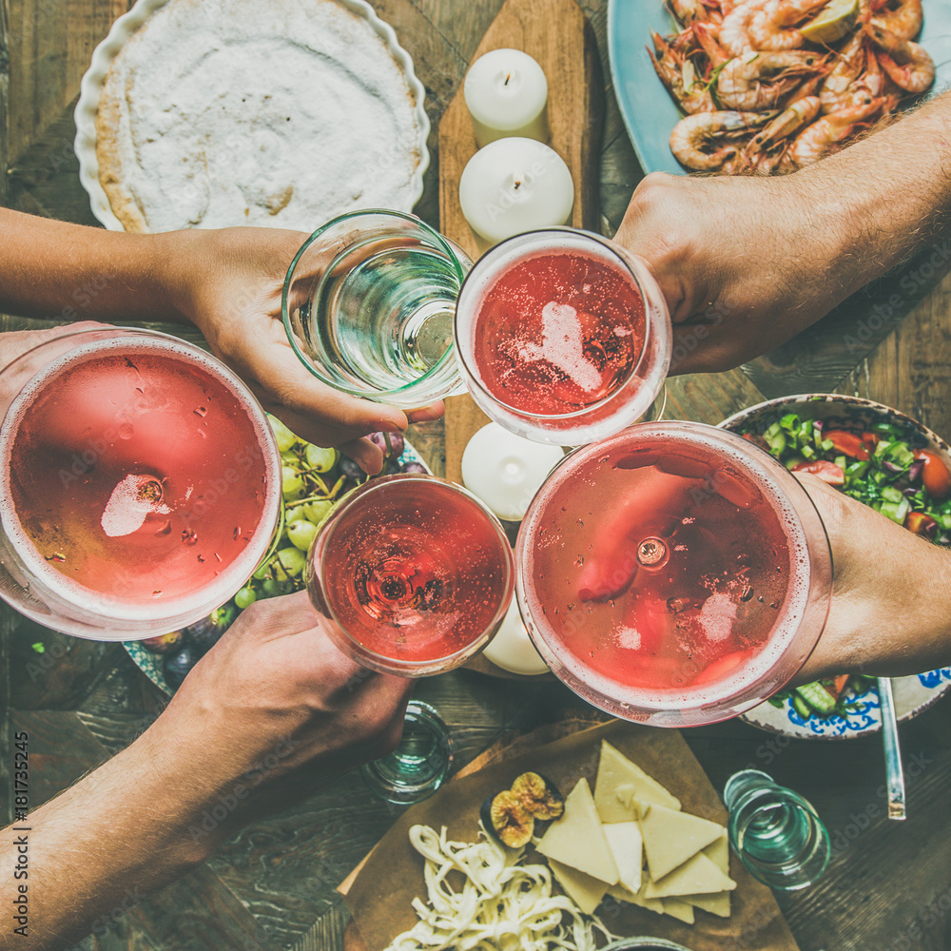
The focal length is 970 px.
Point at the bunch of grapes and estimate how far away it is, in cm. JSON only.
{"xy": [288, 542], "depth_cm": 57.6}
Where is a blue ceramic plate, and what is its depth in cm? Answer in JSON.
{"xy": [154, 659], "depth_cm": 58.3}
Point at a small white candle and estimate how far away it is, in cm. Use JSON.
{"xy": [515, 189], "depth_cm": 55.2}
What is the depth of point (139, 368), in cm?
42.3
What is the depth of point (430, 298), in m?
0.49
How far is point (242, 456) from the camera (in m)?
0.42
